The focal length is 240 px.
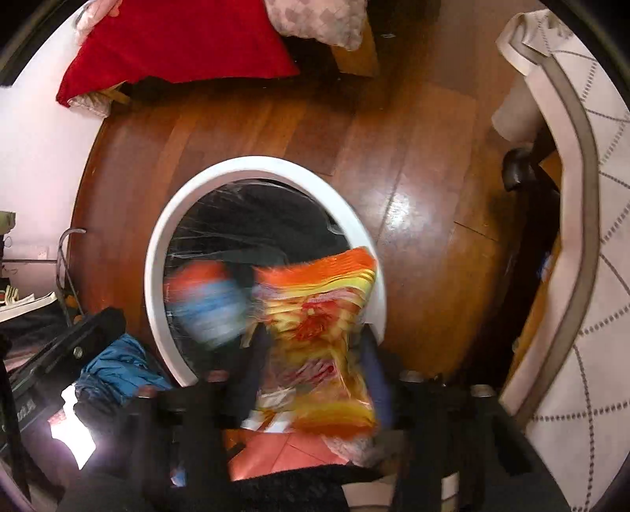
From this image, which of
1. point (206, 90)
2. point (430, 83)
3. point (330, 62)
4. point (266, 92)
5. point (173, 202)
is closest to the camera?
point (173, 202)

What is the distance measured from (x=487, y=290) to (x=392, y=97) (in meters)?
0.423

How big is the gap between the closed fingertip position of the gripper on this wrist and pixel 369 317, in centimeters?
4.2

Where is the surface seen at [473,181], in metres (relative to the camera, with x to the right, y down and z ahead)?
(0.292, -0.157, 0.353)

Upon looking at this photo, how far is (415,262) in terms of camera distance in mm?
391

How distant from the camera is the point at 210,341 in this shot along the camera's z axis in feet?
0.861

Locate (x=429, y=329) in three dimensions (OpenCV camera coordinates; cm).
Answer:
(20.3, 10.8, 38.2)

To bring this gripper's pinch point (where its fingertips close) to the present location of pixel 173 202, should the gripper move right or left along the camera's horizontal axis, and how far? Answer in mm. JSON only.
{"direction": "left", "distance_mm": 138}

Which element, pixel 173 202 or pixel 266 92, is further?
pixel 266 92

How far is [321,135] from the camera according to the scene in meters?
0.447

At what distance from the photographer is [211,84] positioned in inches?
22.20

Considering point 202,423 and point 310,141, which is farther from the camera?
point 310,141

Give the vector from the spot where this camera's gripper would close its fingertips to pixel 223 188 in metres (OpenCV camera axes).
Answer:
(-0.086, -0.111, 0.079)

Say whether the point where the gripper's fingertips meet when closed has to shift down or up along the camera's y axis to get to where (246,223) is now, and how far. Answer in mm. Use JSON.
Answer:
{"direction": "up", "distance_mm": 89}

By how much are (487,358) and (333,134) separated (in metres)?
0.526

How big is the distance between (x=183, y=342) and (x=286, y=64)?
0.508 m

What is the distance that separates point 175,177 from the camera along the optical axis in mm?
590

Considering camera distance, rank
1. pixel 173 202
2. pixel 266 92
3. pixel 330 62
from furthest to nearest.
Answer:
1. pixel 266 92
2. pixel 330 62
3. pixel 173 202

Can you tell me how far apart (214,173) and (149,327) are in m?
0.669

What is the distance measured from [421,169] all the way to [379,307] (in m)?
0.347

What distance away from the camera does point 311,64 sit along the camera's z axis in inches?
17.90

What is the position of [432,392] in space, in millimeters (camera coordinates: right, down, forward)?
(41, 43, 69)

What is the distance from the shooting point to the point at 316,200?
0.166 metres

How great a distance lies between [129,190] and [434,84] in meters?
1.012

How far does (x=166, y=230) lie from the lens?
0.217 metres

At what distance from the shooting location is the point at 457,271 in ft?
1.205

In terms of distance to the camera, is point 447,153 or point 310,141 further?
point 310,141
